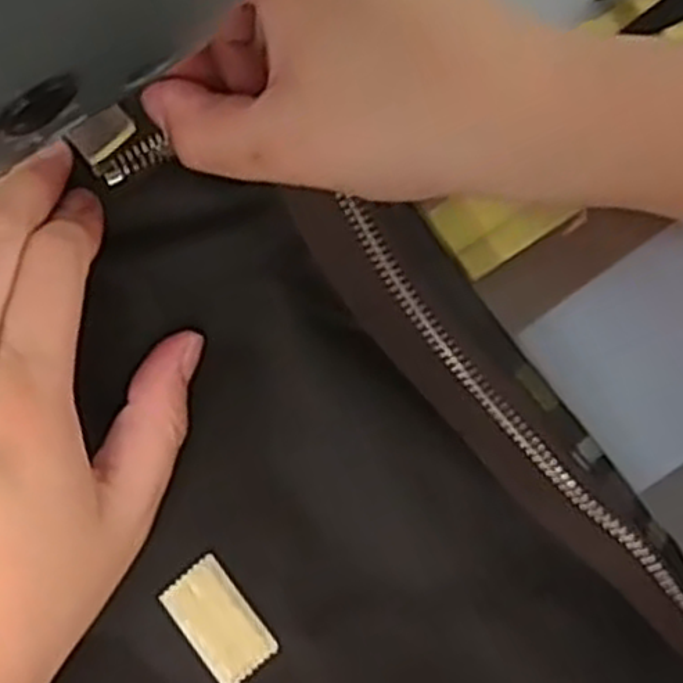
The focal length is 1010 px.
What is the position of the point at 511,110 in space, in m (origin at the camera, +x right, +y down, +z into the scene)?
(0.040, -0.055, 0.252)

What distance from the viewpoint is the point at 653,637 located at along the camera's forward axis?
26.7cm

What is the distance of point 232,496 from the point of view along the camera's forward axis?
0.273 metres

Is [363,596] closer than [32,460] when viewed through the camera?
No

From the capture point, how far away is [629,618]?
0.267 meters

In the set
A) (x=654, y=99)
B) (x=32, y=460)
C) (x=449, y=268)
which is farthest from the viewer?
(x=449, y=268)

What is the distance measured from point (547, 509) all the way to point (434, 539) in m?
0.030

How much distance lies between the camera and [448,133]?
0.832 feet

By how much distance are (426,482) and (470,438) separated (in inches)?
0.67

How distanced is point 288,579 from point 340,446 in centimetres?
3.8

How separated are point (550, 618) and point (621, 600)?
1.9cm

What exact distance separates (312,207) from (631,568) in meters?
0.125

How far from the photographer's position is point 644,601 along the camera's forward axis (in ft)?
0.882

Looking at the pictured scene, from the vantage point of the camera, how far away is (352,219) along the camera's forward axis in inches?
10.94

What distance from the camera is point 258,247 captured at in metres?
0.282

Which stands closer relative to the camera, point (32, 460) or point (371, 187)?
point (32, 460)

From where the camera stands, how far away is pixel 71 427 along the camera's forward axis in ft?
0.772

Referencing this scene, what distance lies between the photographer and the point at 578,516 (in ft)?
0.909

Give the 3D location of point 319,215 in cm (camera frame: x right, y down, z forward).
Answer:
(-0.7, -3.4, 27.5)

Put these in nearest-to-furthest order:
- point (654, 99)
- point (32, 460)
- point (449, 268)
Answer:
point (32, 460), point (654, 99), point (449, 268)

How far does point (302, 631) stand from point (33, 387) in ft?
0.320

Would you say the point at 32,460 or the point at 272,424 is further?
the point at 272,424

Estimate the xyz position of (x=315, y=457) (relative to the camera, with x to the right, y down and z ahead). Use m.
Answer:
(-0.008, 0.032, 0.279)
